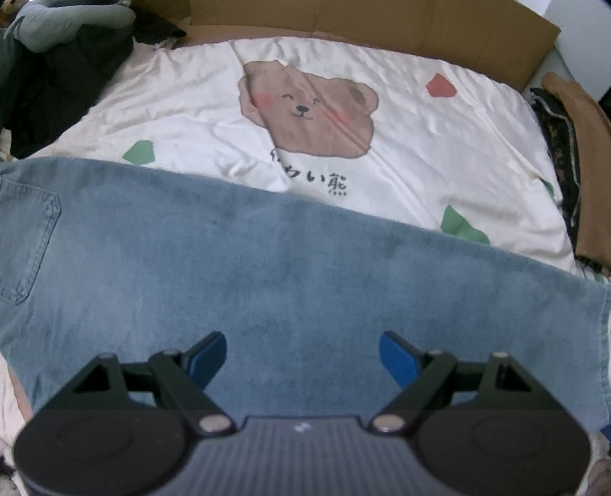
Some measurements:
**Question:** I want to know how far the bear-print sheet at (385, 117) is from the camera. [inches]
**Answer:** 14.3 in

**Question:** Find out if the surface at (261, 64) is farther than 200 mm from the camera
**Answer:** yes

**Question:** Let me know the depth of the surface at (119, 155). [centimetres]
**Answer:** 31.0 cm

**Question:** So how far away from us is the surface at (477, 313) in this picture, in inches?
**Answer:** 9.9 in

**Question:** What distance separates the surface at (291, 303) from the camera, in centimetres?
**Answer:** 24.6 cm

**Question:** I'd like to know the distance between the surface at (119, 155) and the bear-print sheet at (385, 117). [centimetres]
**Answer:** 35.3 cm

